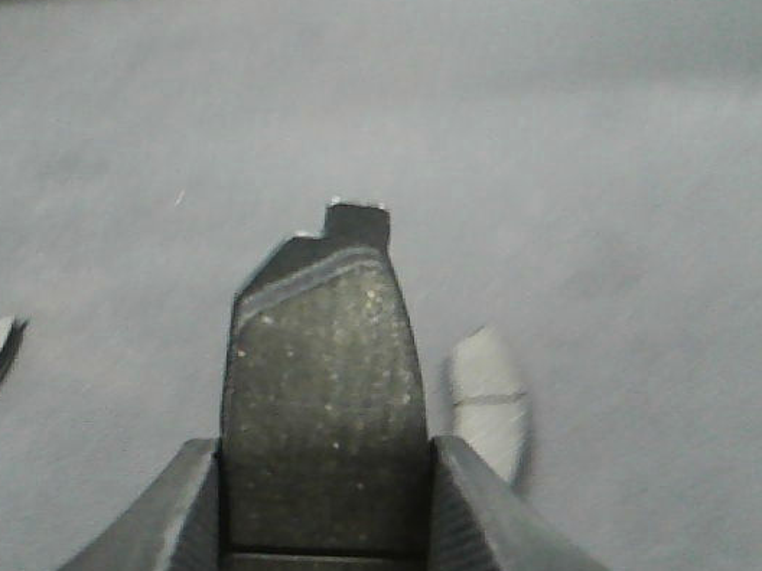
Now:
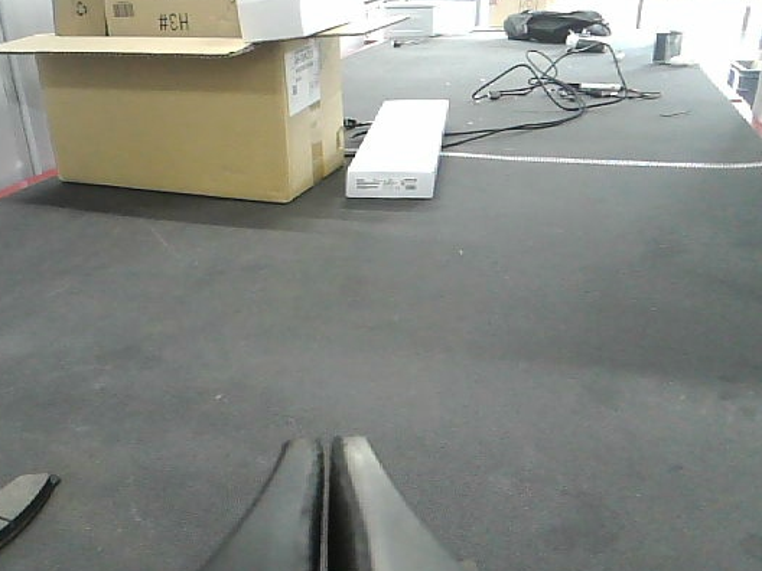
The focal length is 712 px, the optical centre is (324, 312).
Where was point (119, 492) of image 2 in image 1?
[94, 323]
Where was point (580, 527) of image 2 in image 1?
[601, 270]
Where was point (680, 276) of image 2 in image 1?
out of view
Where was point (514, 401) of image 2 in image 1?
[511, 142]
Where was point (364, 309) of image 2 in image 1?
[325, 64]
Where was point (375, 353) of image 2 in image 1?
[347, 116]
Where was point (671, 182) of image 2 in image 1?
out of view
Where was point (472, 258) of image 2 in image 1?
out of view
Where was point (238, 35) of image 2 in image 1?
out of view
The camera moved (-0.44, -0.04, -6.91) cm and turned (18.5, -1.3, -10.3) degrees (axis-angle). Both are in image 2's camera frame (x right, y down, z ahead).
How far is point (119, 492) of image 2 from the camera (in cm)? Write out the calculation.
In image 1: (94, 323)
Lens distortion: small
Without the rotation = (94, 323) rotated by (-18.5, 1.3, 10.3) degrees = (81, 517)
Shift in x = 81 - 119 = -38 px
Pixels from centre = 81 - 324 = -243 px
Depth = (focal length * move right - pixels from centre * move ahead) / shift = (712 * (-0.44) - (-243) * (-6.91)) / (-38) = (-313.28 - 1679.13) / (-38) = -1992.41 / (-38) = 52.4 cm
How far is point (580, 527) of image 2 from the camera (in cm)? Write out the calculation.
In image 1: (601, 270)
Lens distortion: small
Without the rotation = (601, 270) rotated by (-18.5, 1.3, 10.3) degrees = (615, 560)
Shift in x = 615 - 580 = 35 px
Pixels from centre = 615 - 324 = 291 px
Depth = (focal length * move right - pixels from centre * move ahead) / shift = (712 * (-0.44) - 291 * (-6.91)) / 35 = (-313.28 - (-2010.81)) / 35 = 1697.53 / 35 = 48.5 cm
